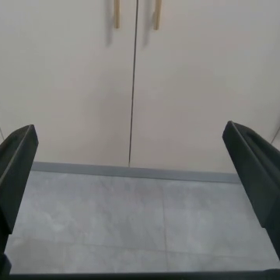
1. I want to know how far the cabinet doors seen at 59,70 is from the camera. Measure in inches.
24.5
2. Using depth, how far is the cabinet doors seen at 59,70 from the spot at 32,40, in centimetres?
9.4
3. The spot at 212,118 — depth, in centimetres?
74.2
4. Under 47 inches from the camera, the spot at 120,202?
yep
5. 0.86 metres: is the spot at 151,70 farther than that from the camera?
nope
